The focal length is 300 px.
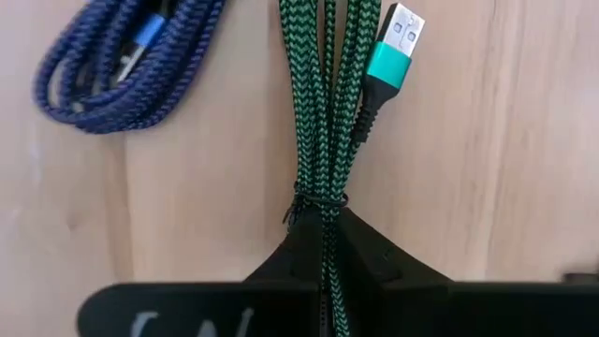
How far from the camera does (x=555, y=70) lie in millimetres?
108

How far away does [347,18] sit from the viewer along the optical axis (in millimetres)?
93

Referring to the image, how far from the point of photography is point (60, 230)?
95mm

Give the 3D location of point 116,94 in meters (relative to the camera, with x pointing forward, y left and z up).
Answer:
(0.085, 0.053, 0.022)

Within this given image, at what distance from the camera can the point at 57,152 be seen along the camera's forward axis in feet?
0.296

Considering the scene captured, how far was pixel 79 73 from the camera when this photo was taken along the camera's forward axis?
0.086m

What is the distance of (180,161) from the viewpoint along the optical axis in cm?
9.6

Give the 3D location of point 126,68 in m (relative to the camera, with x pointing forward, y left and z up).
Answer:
(0.086, 0.050, 0.029)

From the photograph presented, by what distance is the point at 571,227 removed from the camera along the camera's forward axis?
12.3cm

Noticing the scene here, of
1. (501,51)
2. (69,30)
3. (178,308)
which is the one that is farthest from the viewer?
(501,51)

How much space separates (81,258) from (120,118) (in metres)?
0.049

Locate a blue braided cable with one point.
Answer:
(126, 65)

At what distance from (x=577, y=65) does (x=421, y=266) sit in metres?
0.104

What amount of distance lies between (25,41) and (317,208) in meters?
0.096

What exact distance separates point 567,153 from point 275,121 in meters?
0.113

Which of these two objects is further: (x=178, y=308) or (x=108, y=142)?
(x=108, y=142)

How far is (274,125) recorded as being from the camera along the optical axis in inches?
3.85

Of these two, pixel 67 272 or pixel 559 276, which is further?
pixel 559 276

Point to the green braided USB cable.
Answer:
[322,122]
